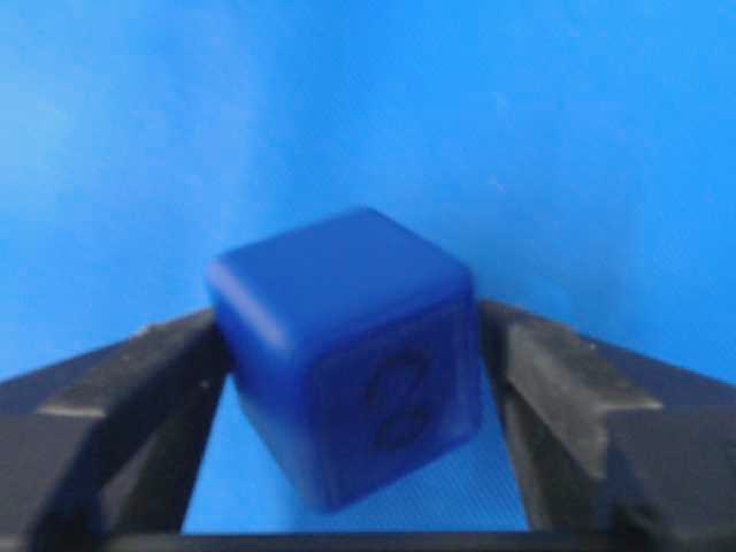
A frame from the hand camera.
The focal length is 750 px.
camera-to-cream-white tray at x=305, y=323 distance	Can't see any cream-white tray.
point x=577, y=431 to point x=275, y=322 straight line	4.6cm.
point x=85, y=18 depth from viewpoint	21.5cm.
